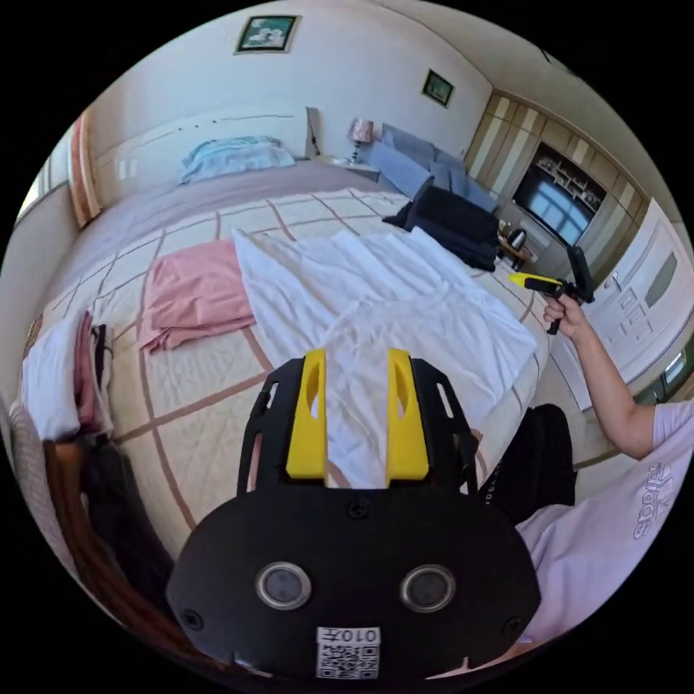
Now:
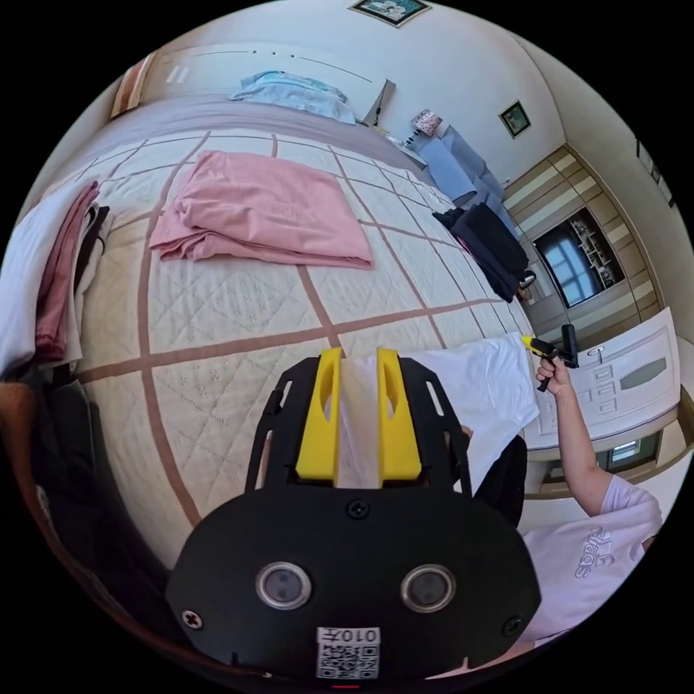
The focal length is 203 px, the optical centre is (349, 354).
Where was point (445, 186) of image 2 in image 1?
[404, 184]
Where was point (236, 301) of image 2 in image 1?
[201, 371]
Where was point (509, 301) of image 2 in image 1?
[491, 270]
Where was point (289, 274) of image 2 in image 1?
[236, 338]
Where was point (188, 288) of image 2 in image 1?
[171, 370]
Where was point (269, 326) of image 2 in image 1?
[225, 382]
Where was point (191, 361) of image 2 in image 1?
[179, 418]
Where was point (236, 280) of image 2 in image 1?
[200, 355]
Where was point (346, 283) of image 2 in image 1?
[283, 327]
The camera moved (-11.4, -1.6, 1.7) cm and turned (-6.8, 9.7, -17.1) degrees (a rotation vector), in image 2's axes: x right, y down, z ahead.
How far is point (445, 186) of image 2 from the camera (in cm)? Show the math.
In image 1: (404, 184)
Lens distortion: too large to triangulate
Estimated depth: about 122.6 cm
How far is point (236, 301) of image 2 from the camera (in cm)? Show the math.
In image 1: (201, 371)
Lens distortion: too large to triangulate
Estimated depth: about 16.6 cm
